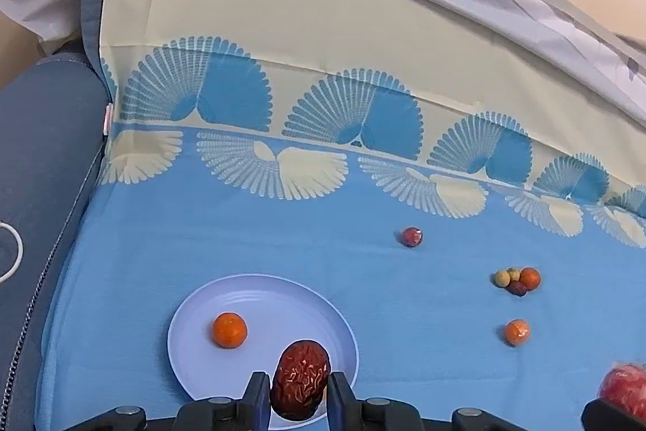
**Question:** To increase the gap between the wrinkled red date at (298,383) and the red fruit at (625,385) by moving only the wrinkled red date, do I sweep it left or right in the image? Answer in JSON.
**Answer:** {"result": "left"}

**Question:** From the camera's own point of view, is the red fruit at (625,385) toward its right or left? Answer in JSON.
**Answer:** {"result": "right"}

